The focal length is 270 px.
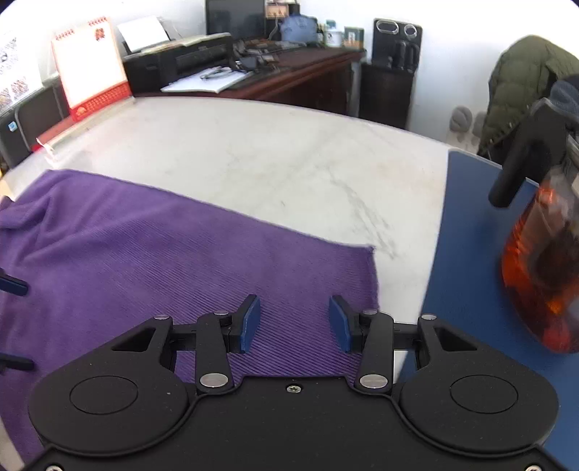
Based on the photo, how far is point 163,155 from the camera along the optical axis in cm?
32.4

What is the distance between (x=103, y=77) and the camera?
45.1 centimetres

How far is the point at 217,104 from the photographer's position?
462mm

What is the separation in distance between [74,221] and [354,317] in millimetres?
315

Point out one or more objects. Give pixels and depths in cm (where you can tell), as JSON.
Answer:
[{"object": "teapot", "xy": [543, 275]}, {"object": "calendar", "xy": [91, 69], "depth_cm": 41.4}, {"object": "mat", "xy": [467, 290], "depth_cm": 16.9}, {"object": "towel", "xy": [152, 275], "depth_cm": 18.6}, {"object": "table", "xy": [275, 170], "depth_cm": 28.0}]

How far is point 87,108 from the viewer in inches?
17.95

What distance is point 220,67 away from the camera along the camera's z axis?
832 mm

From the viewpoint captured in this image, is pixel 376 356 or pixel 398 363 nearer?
pixel 376 356

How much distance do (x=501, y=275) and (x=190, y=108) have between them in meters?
0.555

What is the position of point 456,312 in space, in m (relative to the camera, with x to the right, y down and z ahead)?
(0.112, 0.051, 0.158)

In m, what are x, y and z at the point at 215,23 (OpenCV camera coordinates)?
(-0.391, -1.080, 1.003)

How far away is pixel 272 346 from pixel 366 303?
65 millimetres

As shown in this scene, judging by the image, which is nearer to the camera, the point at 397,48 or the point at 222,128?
the point at 222,128

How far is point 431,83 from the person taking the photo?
131.6 cm

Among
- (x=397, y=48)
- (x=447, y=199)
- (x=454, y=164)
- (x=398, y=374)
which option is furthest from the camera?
(x=397, y=48)

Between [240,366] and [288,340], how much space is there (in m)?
0.032

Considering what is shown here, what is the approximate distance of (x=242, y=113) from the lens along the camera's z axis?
1.351 feet

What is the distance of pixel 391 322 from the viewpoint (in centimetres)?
8.6
